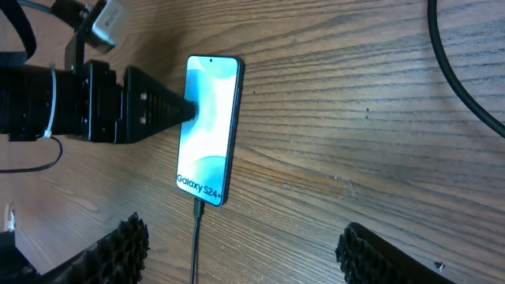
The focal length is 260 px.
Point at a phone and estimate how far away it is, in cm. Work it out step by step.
Location: (209, 130)
Edges: (202, 200), (216, 55)
Size in pixels = sqrt((216 - 202)^2 + (200 - 55)^2) = 146 px
Real size ≈ 15.7 cm
Depth = focal length * real size / size in pixels = 260 * 15.7 / 146 = 28.0 cm
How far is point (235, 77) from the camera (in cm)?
25.2
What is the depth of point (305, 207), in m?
0.23
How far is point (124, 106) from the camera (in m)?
0.22
